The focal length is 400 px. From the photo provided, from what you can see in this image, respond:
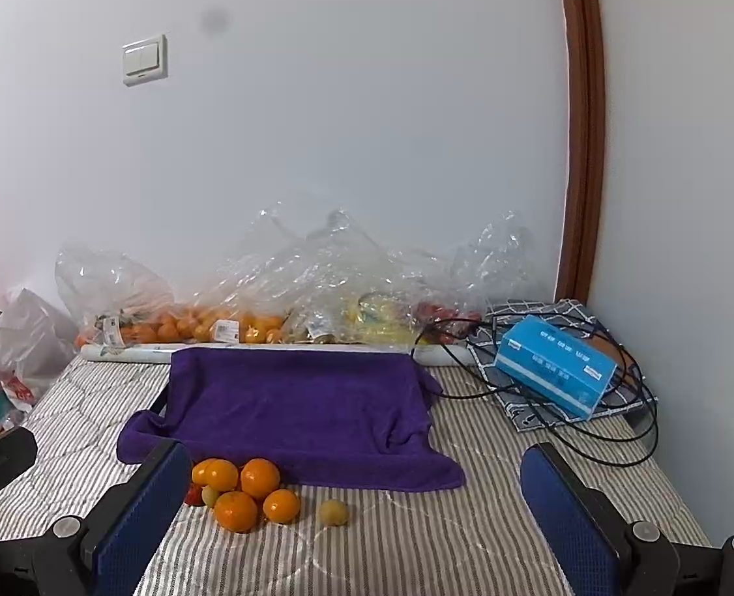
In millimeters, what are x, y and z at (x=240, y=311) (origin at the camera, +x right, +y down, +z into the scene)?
(-218, 21, 673)

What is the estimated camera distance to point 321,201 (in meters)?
0.687

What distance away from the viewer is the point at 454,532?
13.03 inches

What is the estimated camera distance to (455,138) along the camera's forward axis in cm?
66.0

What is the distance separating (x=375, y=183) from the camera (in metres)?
0.682

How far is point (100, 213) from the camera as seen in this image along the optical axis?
65.3 cm

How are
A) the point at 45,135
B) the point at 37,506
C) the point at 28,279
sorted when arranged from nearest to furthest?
the point at 37,506
the point at 45,135
the point at 28,279

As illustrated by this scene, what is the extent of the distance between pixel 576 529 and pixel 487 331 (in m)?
0.563

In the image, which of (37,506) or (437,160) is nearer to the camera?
(37,506)

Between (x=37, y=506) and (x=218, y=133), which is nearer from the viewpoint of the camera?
(x=37, y=506)

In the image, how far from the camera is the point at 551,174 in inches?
27.27

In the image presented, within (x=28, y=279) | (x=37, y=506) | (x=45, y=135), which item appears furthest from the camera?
(x=28, y=279)

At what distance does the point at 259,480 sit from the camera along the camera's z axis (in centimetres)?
35.4

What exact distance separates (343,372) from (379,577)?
1.025 feet

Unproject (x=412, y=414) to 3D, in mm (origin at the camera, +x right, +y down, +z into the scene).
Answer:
(52, 132, 443)

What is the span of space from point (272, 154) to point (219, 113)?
124mm

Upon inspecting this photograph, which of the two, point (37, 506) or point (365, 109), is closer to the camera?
point (37, 506)

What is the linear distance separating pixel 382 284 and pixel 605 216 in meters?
0.443

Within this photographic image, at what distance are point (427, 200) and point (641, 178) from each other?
14.99 inches

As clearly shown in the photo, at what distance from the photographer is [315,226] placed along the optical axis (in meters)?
0.703

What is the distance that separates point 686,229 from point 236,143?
72.0cm

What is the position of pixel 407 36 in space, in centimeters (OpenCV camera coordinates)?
(7.2, -45.5, 58.6)

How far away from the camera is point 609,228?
635 millimetres
